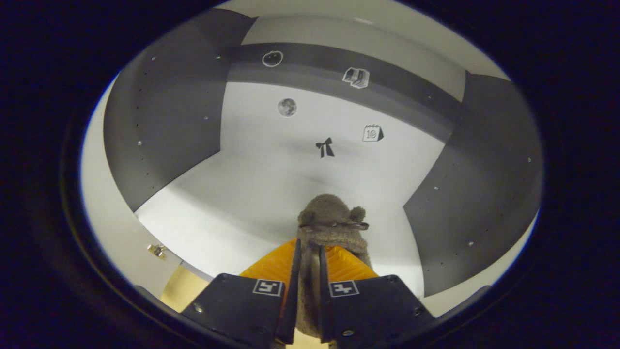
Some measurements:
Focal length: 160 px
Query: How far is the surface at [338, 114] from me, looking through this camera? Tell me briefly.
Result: The surface at [338, 114] sits about 26.5 centimetres away.
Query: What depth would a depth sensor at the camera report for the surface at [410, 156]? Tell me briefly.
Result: Around 27.5 centimetres.
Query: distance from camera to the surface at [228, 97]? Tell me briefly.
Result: Depth: 27.5 centimetres.
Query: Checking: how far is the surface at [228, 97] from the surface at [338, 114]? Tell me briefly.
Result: Somewhere around 25.4 centimetres.
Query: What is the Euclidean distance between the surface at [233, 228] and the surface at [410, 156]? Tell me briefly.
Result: About 35.6 centimetres, straight-line.
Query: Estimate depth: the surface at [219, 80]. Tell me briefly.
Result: I'd say 22.6 centimetres.
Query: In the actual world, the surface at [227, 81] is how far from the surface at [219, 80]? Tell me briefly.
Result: 2.9 centimetres
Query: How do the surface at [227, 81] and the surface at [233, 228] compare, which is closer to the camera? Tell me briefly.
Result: The surface at [233, 228] is nearer the lens.
